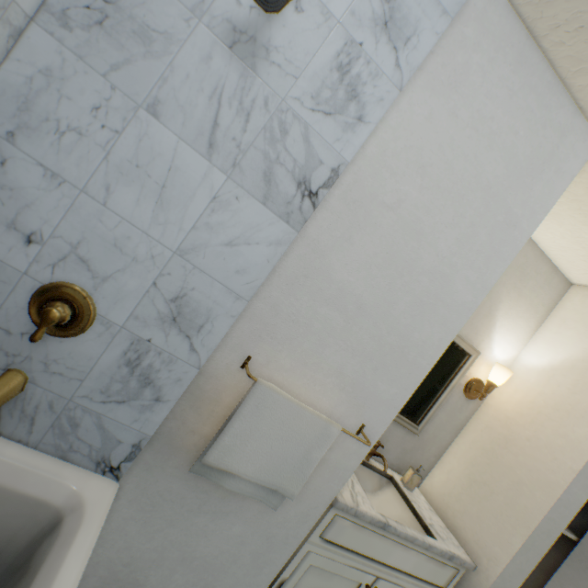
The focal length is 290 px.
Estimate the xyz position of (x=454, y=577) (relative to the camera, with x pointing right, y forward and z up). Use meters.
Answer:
(0.79, 1.45, -1.40)

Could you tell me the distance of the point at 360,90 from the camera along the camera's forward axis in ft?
2.70

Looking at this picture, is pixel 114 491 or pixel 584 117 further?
pixel 584 117

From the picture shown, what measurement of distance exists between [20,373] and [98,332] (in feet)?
0.69

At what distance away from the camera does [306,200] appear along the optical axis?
850 mm

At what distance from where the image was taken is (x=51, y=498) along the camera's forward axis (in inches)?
30.2

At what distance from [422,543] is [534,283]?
1.59 metres

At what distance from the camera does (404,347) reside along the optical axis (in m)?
1.04

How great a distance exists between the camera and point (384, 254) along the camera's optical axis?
952 millimetres

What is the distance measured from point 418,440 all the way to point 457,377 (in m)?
0.48

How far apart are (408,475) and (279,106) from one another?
2015 millimetres

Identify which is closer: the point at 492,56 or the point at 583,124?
the point at 492,56

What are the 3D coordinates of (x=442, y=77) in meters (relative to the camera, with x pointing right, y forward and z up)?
(0.44, 0.88, 0.65)

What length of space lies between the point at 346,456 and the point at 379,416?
189mm

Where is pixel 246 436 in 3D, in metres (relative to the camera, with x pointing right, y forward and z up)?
(-0.14, 0.85, -0.41)

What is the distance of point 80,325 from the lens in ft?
2.54

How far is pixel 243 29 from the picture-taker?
732 millimetres

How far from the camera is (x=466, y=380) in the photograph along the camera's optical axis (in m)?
1.87

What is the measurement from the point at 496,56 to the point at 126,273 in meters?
1.27

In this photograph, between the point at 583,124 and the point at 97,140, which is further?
the point at 583,124

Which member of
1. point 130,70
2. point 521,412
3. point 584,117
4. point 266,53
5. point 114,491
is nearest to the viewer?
point 130,70

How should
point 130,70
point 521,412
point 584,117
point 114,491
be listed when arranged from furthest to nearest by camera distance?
point 521,412, point 584,117, point 114,491, point 130,70

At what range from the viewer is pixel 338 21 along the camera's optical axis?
2.55 feet
